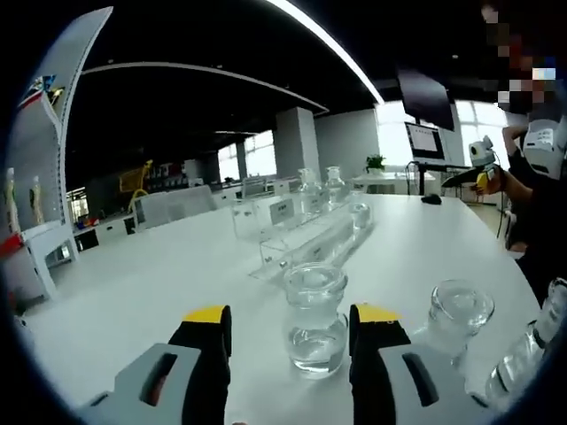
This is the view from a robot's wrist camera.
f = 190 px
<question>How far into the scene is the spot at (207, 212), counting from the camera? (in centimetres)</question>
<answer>Approximately 95.5 centimetres</answer>
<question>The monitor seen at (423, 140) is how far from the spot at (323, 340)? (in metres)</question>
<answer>Approximately 1.251 metres</answer>
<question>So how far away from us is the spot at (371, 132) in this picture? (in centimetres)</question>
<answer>Approximately 444.6 centimetres</answer>
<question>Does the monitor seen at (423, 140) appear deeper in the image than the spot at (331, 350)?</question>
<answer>Yep</answer>
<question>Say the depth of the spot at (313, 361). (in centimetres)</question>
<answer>Approximately 9.8 centimetres</answer>
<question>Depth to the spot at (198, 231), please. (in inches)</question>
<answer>Approximately 23.5 inches</answer>
